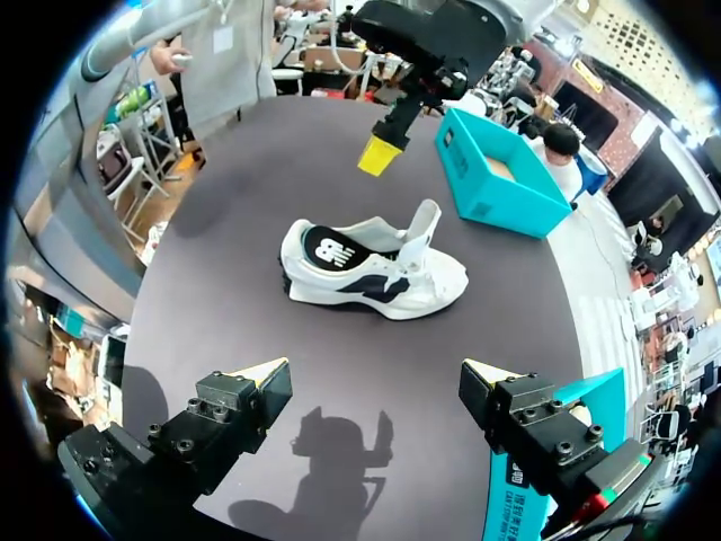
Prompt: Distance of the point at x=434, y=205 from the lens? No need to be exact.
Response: 26 cm.

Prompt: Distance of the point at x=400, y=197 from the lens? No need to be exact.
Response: 50 cm.

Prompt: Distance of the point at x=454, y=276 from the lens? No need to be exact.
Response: 36 cm.

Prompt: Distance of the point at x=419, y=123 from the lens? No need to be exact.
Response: 73 cm.

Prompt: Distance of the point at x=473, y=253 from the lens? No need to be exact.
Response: 47 cm.

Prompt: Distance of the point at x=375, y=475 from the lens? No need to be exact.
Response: 25 cm.

